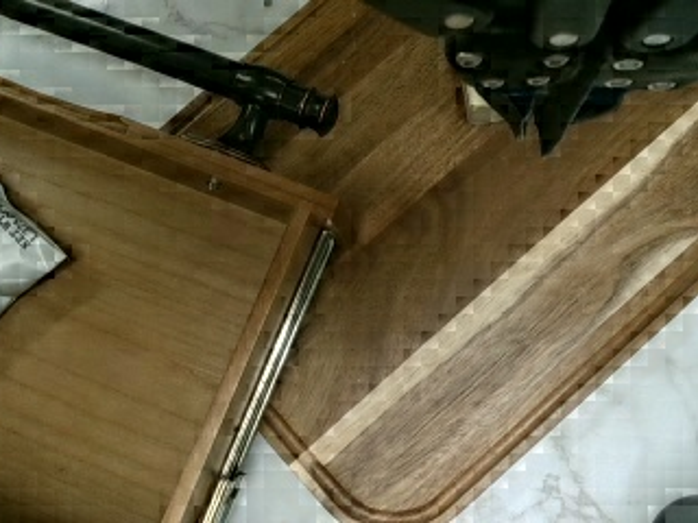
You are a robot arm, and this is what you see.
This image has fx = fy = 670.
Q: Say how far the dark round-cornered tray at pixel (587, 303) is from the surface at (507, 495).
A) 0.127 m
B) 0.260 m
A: A)
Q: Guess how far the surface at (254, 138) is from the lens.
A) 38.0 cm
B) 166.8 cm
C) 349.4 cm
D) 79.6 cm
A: A)
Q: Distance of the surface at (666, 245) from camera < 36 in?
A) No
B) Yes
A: B)
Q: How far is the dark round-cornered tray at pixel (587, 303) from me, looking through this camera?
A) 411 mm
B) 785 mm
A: A)
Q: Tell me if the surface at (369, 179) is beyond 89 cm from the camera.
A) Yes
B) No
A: B)
